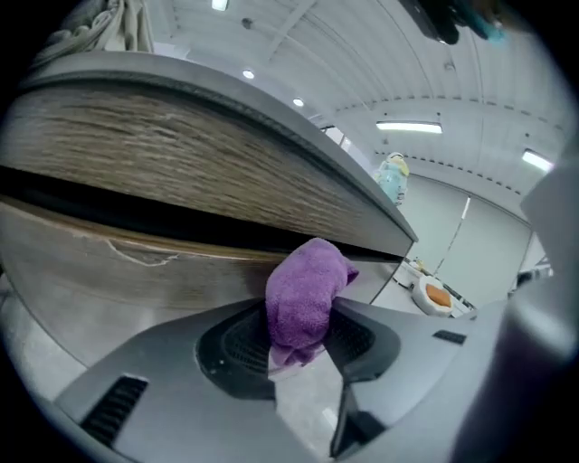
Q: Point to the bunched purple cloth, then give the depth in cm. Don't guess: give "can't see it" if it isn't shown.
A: x=306, y=297, 7.1 cm
